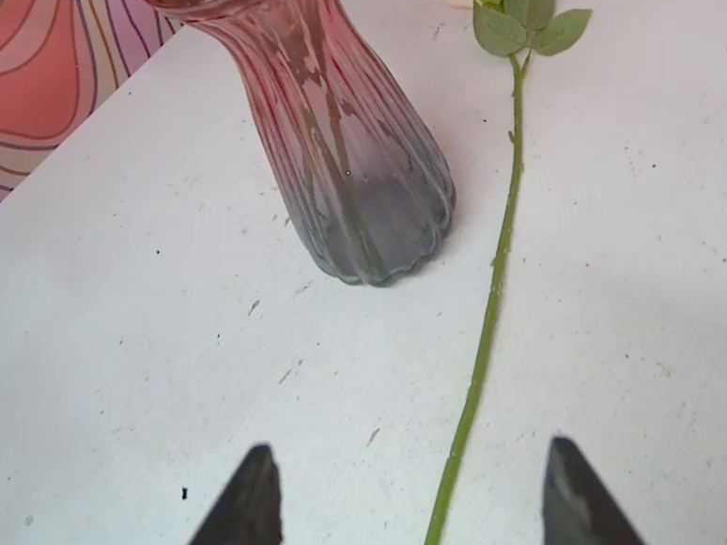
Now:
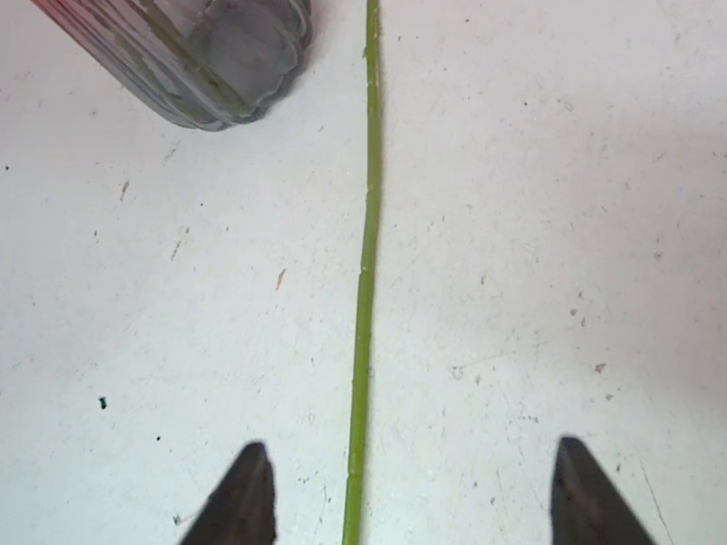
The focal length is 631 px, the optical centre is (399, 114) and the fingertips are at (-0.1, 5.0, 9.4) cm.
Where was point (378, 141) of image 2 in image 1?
[488, 343]
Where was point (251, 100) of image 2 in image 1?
[388, 268]
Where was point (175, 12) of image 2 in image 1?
[359, 180]
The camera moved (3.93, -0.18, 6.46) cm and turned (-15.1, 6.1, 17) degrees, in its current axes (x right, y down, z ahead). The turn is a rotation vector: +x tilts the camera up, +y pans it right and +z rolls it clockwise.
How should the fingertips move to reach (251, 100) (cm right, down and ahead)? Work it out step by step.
Same point in image 1: (388, 268)
Lens distortion: small
With the camera's turn undone = (388, 268) rotated by (15.1, -6.1, -17) degrees = (343, 108)
Parallax in x = 343 - 251 = 92 px
Pixels from centre = 343 - 399 = -56 px
Depth = (focal length * move right - pixels from centre * move ahead) / parallax = (631 * 3.93 - (-56) * 6.46) / 92 = (2479.83 - (-361.76)) / 92 = 2841.59 / 92 = 30.9 cm
Right of the camera = (x - centre x) * depth / focal length = (251 - 399) * 30.9 / 631 = -7.2 cm
Down from the camera = (y - centre y) * depth / focal length = (100 - 114) * 30.9 / 631 = -0.7 cm
Offset = (right, down, depth) - fingertips = (-7.2, -0.7, 30.9) - (-0.1, 5.0, 9.4) = (-7.1, -5.7, 21.5) cm
Between the fingers? no
